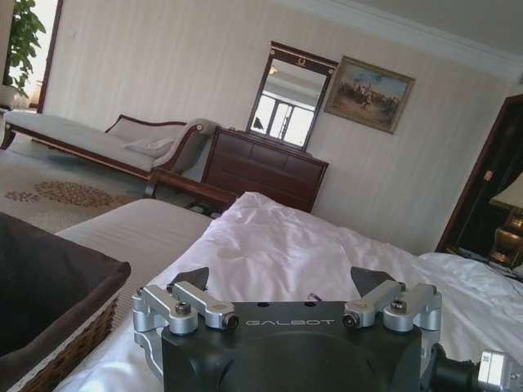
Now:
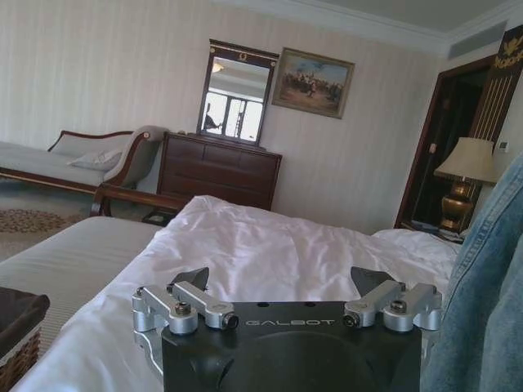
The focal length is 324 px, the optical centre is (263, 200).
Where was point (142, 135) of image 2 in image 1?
[195, 127]
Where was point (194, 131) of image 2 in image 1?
[243, 129]
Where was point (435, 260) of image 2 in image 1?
[489, 293]
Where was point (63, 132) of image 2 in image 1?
[121, 116]
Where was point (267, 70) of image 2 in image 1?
[324, 77]
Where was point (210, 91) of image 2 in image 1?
[262, 92]
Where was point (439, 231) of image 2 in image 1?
[489, 263]
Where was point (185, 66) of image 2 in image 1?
[244, 65]
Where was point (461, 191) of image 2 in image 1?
[519, 224]
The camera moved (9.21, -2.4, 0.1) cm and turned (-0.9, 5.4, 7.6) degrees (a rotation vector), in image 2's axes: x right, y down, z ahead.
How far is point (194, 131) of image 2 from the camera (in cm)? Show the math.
Same point in image 1: (243, 129)
Lens distortion: small
Without the rotation = (243, 129) rotated by (0.9, -5.4, -7.6) degrees = (202, 128)
Parallax in x = 202 − 194 = 8 px, too small to triangulate
Depth ≈ 340.3 cm
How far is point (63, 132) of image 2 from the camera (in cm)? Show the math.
Same point in image 1: (121, 116)
Lens distortion: small
Without the rotation = (121, 116) rotated by (0.9, -5.4, -7.6) degrees = (71, 129)
Parallax in x = 71 − 63 = 8 px, too small to triangulate
Depth ≈ 330.9 cm
